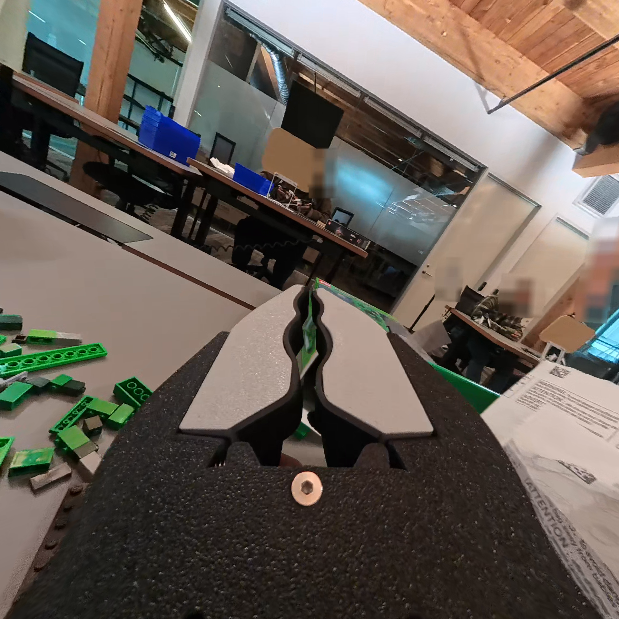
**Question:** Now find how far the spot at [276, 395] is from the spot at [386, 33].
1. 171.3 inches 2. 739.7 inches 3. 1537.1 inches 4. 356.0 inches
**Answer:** 1.

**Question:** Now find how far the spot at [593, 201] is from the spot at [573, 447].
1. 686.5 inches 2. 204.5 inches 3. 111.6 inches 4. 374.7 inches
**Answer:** 2.

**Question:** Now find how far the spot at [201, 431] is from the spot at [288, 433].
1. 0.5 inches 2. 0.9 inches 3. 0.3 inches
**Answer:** 2.

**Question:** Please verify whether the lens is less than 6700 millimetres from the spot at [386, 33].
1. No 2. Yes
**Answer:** 2.

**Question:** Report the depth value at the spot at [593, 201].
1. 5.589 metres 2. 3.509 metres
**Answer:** 2.

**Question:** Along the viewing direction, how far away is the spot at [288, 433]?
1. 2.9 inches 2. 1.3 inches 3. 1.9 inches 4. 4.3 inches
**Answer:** 1.

